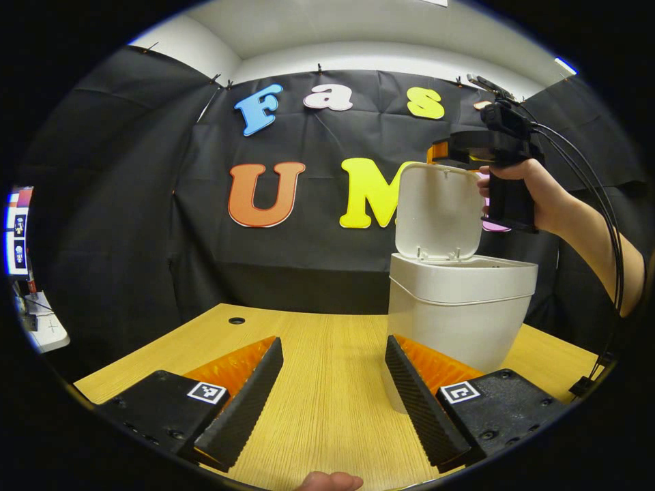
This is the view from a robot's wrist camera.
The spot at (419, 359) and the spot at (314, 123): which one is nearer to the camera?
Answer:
The spot at (419, 359), by the look of it.
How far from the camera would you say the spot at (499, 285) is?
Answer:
It's 7.2 inches away.
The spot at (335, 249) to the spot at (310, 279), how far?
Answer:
Close to 5.6 inches.
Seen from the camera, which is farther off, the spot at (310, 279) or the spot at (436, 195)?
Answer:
I think the spot at (310, 279).
